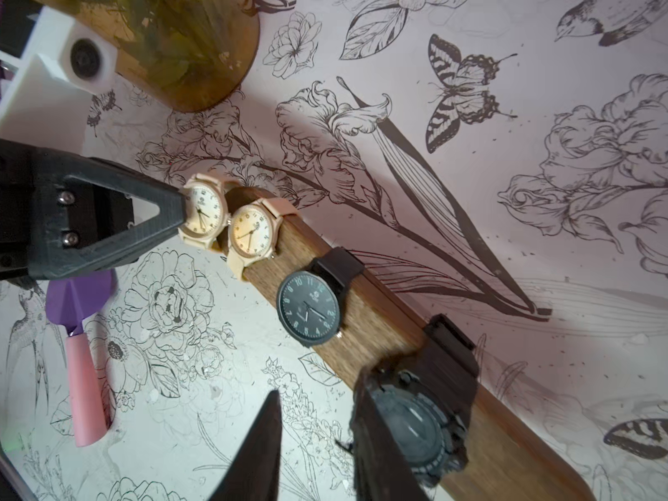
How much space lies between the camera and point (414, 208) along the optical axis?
239 millimetres

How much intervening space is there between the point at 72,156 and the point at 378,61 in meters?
0.240

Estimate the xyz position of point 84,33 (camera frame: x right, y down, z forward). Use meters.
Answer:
(-0.144, -0.117, 0.151)

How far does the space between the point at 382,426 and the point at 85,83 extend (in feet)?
0.753

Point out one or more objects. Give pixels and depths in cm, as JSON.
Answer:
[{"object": "stand", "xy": [304, 255], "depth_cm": 16.4}, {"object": "chunky black watch", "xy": [414, 428], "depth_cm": 13.5}]

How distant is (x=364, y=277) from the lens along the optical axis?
0.166 meters

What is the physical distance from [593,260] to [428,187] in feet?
0.398

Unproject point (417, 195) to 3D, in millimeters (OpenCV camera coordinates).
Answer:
(69, -43, 239)

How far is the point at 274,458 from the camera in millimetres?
77

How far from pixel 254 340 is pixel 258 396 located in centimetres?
4.7

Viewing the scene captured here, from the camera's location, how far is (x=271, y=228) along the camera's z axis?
16.2 centimetres

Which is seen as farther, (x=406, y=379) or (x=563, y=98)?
(x=563, y=98)

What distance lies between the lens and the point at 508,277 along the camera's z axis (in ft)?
0.725

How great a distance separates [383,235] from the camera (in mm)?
242

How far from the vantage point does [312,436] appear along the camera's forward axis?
242 mm

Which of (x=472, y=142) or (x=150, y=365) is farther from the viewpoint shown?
(x=150, y=365)

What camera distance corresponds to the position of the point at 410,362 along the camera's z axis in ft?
0.457

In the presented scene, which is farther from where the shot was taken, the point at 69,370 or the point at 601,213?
the point at 69,370
